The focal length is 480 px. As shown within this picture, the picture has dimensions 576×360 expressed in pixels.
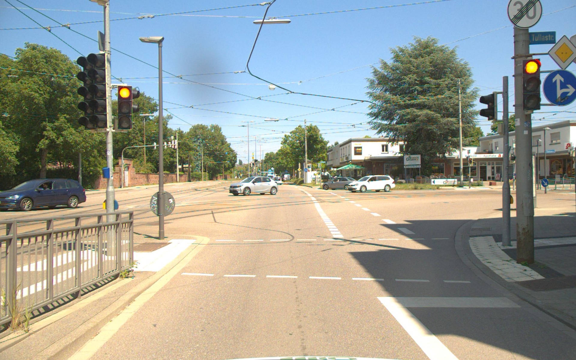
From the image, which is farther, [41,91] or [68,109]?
[68,109]

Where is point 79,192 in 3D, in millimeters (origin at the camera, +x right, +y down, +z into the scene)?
(-11091, 764, 25205)

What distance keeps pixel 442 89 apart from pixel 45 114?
44.8m

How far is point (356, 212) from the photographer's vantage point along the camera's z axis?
19.7 metres

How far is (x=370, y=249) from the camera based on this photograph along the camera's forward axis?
33.7 feet

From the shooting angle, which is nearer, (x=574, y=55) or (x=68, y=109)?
(x=574, y=55)

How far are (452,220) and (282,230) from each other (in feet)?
20.1

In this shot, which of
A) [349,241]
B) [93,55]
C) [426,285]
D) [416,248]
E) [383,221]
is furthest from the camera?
[383,221]

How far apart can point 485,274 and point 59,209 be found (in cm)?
2216

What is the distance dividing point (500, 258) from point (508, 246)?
145 cm

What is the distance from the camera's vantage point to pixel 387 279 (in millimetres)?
7423

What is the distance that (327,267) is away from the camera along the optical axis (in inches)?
331

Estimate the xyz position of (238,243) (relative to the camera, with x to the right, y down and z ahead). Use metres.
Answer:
(-1.28, 1.47, 11.37)

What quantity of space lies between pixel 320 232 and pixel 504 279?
633 centimetres

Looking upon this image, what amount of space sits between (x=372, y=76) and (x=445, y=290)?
6294 centimetres

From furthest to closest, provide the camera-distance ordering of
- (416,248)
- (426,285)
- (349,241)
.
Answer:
(349,241) → (416,248) → (426,285)

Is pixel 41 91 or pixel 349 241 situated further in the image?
pixel 41 91

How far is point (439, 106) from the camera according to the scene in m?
60.0

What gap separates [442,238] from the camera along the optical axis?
1199 centimetres

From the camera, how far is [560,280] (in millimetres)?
7029

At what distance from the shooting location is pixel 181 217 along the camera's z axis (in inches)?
705

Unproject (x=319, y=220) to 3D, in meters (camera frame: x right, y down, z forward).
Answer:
(0.91, 1.42, 16.62)

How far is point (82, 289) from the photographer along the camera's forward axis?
5718 mm
